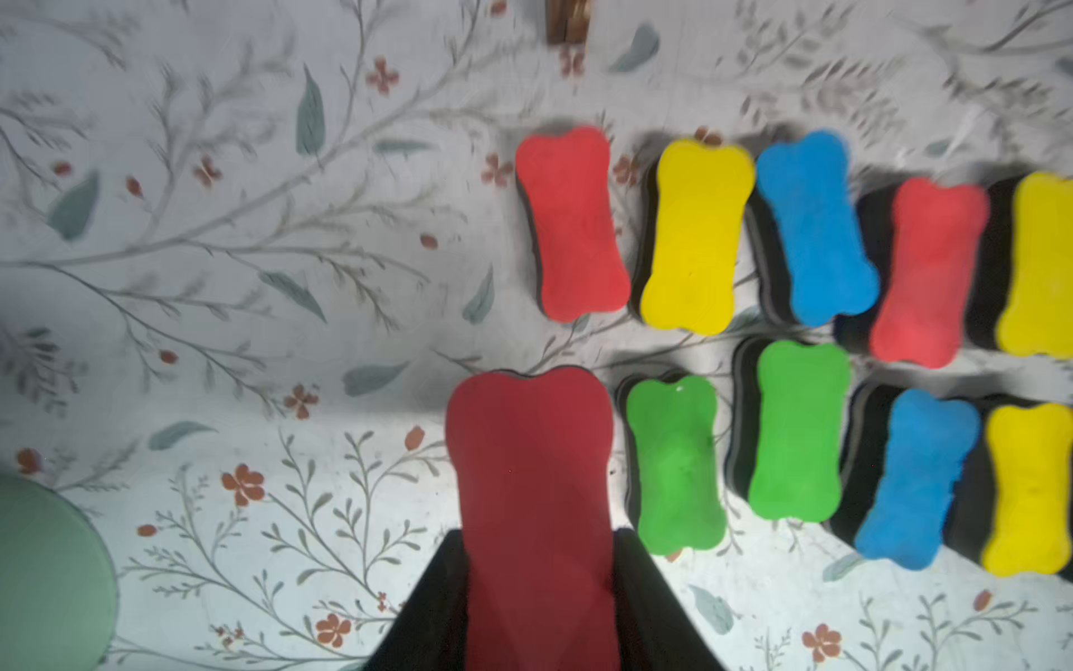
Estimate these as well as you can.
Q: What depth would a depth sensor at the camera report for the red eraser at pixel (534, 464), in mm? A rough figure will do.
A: 82
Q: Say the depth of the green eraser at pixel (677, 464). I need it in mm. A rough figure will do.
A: 160
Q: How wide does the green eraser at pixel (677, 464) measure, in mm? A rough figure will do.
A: 33
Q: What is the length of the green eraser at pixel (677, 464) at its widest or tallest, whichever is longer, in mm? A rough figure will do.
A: 68
